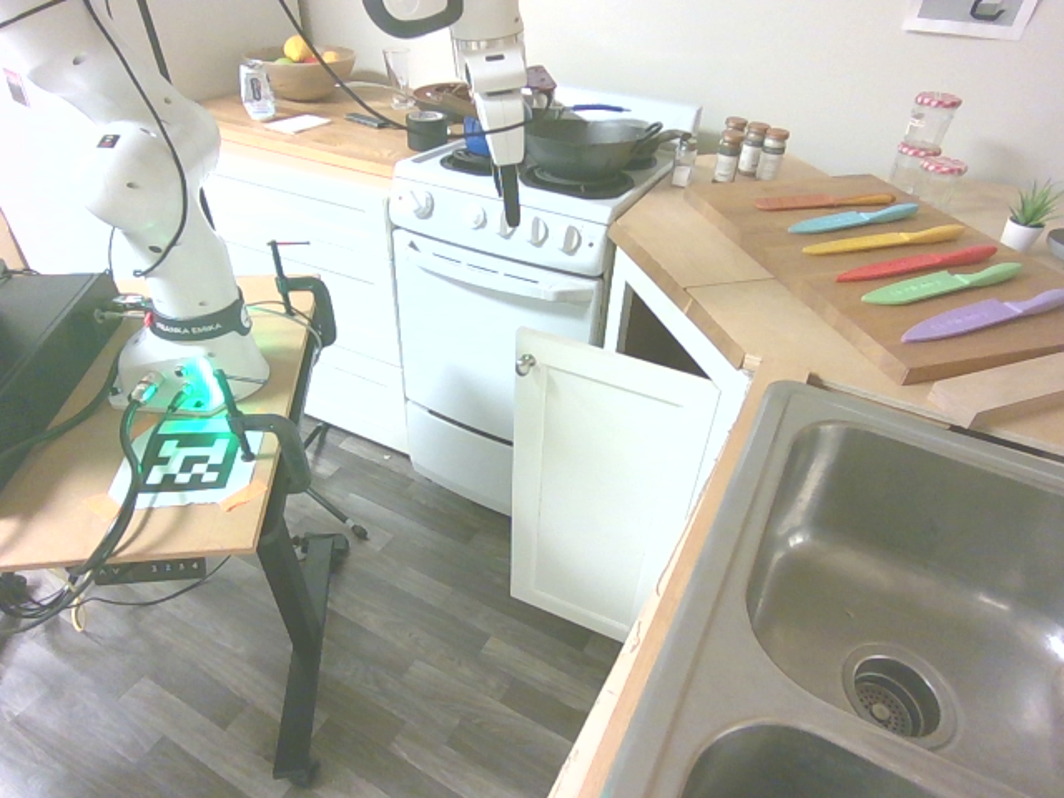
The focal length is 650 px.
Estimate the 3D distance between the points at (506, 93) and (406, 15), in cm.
13.1
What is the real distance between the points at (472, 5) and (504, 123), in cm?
12.6
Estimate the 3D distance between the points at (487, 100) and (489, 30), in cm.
7.7
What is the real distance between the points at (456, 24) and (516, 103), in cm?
10.9
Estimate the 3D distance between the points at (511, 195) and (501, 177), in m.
0.030
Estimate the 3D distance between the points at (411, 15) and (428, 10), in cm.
1.9
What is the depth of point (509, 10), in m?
0.736
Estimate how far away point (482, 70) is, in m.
0.729
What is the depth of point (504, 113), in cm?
74.3
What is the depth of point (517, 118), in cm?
74.8
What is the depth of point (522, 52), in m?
0.759
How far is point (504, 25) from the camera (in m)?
0.738
